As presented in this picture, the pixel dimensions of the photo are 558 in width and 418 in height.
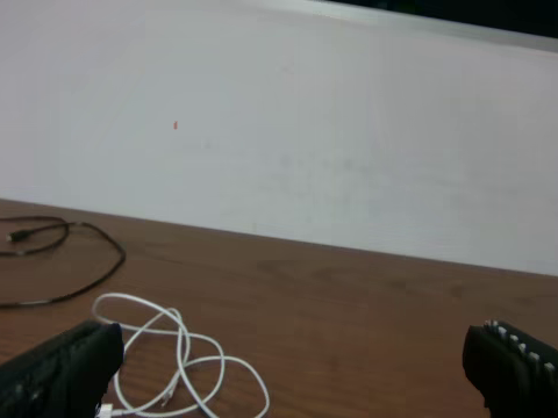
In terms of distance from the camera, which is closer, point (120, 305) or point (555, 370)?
point (555, 370)

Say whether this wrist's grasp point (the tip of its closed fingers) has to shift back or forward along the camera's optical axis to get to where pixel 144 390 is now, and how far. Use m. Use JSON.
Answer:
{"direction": "forward", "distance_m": 0.243}

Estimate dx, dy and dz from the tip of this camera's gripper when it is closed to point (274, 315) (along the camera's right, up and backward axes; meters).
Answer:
(-0.008, -0.095, -0.365)

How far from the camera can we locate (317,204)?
63.7cm

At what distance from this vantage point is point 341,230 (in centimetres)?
65.1

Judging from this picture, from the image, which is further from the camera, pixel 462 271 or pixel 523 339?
pixel 462 271

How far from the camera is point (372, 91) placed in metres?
0.57

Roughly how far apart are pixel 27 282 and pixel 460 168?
2.069ft

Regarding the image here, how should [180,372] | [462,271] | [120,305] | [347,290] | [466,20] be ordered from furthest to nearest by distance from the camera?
[462,271] > [466,20] > [347,290] > [120,305] > [180,372]

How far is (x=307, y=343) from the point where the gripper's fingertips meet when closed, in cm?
34.6

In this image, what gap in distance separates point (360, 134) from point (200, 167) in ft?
0.87

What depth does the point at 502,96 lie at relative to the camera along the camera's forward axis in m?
0.56

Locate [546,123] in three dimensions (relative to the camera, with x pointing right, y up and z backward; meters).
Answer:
(0.419, 0.134, -0.566)

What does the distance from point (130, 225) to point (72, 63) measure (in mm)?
263

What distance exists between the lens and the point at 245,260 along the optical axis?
0.58 metres

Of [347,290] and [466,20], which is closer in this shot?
[347,290]

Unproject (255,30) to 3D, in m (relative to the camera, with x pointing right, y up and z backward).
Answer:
(-0.034, 0.259, -0.548)

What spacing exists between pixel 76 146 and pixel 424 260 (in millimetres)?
616

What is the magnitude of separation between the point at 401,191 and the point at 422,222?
0.07 m

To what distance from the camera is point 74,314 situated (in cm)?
42.0

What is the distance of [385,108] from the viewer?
0.57 meters

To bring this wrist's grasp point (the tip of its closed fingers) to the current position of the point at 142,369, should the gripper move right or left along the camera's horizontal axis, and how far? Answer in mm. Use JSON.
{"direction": "left", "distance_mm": 132}

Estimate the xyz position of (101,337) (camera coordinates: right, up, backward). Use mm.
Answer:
(-43, -31, -94)

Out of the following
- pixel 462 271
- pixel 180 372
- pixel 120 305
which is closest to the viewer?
pixel 180 372

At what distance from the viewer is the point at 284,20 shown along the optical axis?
0.54m

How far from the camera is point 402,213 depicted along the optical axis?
24.91 inches

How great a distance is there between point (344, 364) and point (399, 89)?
1.313 ft
